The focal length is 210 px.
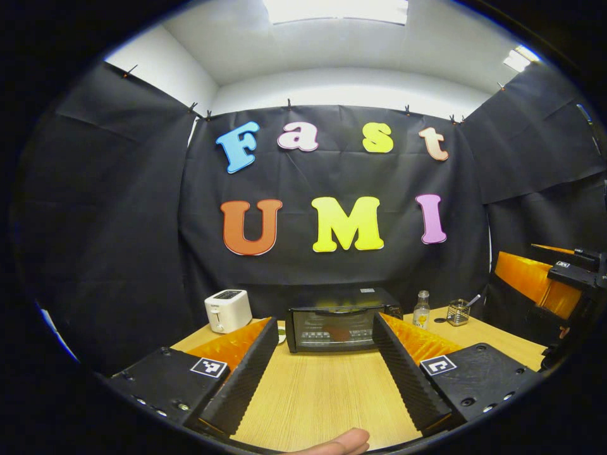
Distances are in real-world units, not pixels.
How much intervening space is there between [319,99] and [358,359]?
1.58 meters

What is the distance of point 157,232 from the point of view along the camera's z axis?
77.9 centimetres

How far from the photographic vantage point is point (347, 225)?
37.25 inches

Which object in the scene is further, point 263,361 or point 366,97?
point 366,97

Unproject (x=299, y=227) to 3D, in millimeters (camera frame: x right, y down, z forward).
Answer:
(-20, -2, 965)

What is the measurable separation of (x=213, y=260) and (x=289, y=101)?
1.20m

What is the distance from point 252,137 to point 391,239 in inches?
39.52

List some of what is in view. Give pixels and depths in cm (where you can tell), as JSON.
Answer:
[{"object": "small bottle", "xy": [422, 309], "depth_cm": 52.9}, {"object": "black electric oven", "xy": [335, 328], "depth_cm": 51.3}, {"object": "glass cup", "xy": [458, 311]}, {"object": "wooden table", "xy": [316, 398]}, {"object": "white toaster", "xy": [227, 309], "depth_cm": 64.1}]

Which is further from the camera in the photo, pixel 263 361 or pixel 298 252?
pixel 298 252

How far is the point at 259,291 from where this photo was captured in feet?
3.01

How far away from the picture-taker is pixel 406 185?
36.13 inches

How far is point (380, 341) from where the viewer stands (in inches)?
4.33

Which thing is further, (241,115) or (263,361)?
(241,115)

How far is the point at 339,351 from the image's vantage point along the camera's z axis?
510mm

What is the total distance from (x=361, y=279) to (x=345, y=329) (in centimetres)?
41.0

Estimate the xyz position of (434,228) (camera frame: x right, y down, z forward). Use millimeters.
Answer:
(647, 2, 856)

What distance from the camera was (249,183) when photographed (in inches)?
40.38

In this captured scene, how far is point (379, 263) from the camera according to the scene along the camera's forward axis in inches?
35.01
